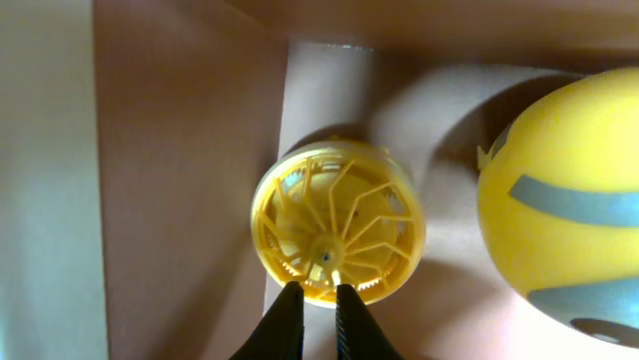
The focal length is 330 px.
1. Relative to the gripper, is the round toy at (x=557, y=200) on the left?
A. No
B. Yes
A. No
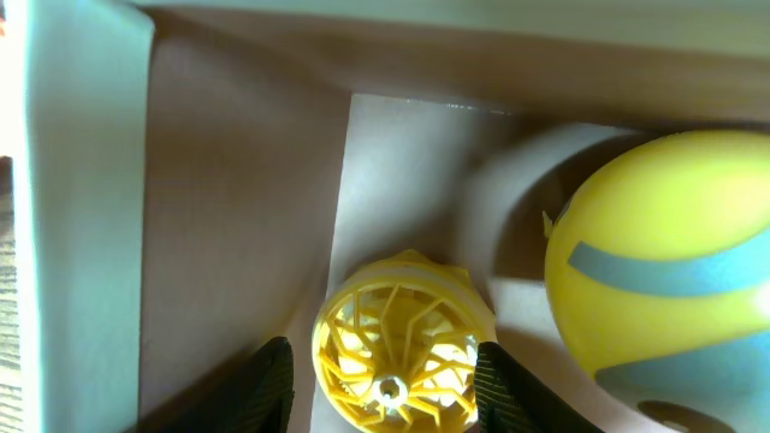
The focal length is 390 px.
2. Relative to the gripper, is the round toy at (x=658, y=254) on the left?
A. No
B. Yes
A. No
